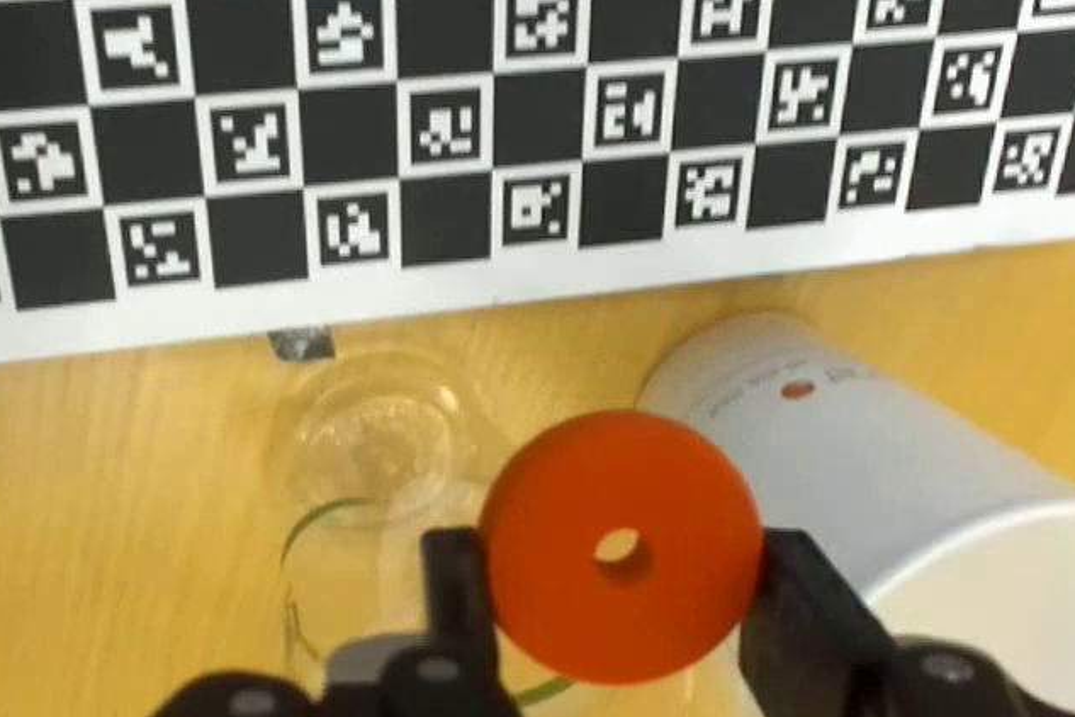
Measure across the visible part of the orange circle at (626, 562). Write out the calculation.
Physical size: about 3.6 cm
Endpoints: (601, 412), (646, 681)
Apparent size = sqrt((646 - 601)^2 + (681 - 412)^2) = 273 px
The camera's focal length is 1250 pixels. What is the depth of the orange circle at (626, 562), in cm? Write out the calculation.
Distance = focal length * physical size / apparent size = 1250 * 3.6 / 273 = 16.5 cm
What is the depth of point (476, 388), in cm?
30.8
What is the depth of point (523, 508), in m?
0.160
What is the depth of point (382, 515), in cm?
29.2
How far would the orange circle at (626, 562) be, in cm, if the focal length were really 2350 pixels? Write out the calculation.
Distance = focal length * physical size / apparent size = 2350 * 3.6 / 273 = 31.0 cm
